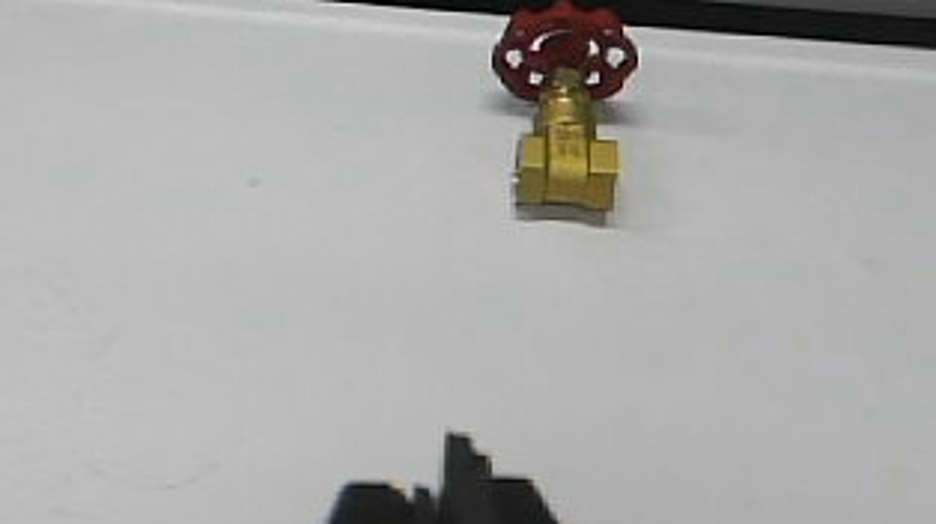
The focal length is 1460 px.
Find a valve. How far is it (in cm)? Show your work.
Pixel: (564, 55)
Edge pixels: (552, 203), (569, 4)
Apparent size = sqrt((569 - 552)^2 + (203 - 4)^2) = 200 px
True size ≈ 7.2 cm
Distance = focal length * true size / apparent size = 1460 * 7.2 / 200 = 52.6 cm
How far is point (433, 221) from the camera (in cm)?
49.9
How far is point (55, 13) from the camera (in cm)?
57.2
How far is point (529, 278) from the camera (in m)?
0.48
